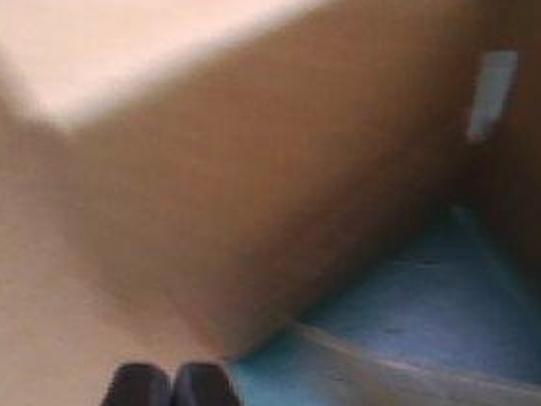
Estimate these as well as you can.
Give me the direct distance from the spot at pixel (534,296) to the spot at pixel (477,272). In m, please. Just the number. 0.018
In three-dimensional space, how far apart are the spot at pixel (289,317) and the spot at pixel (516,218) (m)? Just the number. 0.079
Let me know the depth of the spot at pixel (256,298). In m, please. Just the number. 0.288
